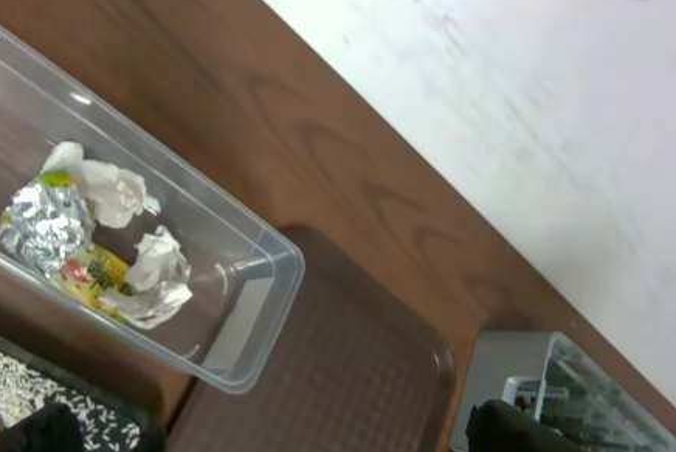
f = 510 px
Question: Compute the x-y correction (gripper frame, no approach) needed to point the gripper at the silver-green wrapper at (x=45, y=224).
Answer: Left 6.7in; down 3.1in

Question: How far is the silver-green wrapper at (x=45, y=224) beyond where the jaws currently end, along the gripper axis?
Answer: Roughly 10.9in

